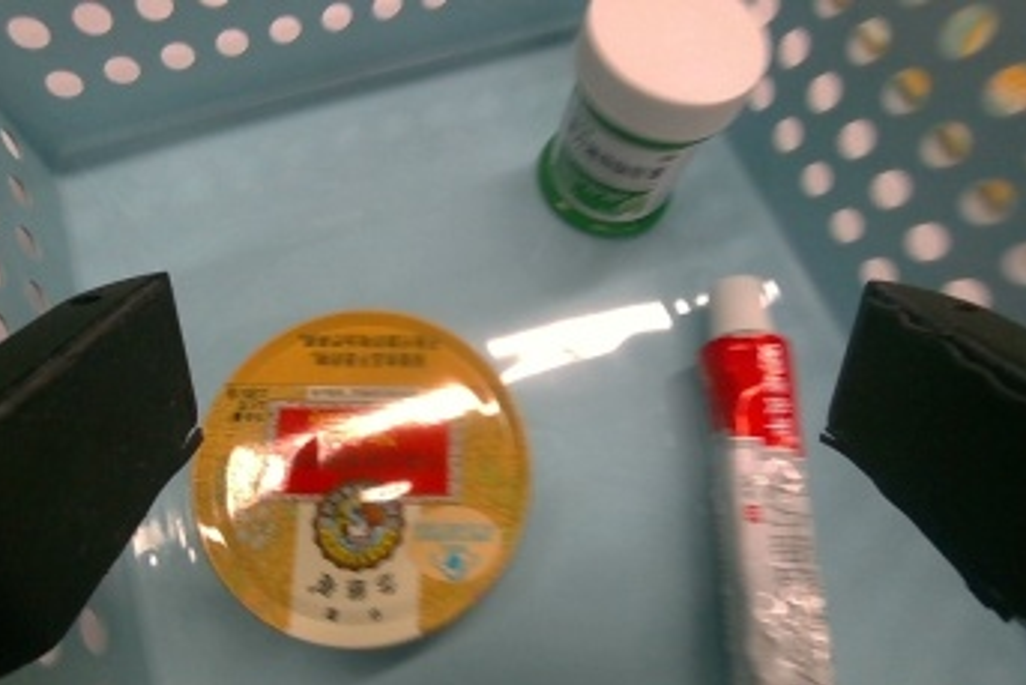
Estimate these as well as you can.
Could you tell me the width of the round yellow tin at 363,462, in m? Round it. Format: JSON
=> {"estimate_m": 0.07}
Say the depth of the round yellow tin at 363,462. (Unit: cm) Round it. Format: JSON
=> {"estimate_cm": 13}
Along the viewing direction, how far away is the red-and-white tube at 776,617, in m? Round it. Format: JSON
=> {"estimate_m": 0.13}
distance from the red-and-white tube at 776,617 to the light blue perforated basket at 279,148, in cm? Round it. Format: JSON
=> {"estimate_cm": 17}
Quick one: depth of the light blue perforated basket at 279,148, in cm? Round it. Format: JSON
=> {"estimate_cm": 19}
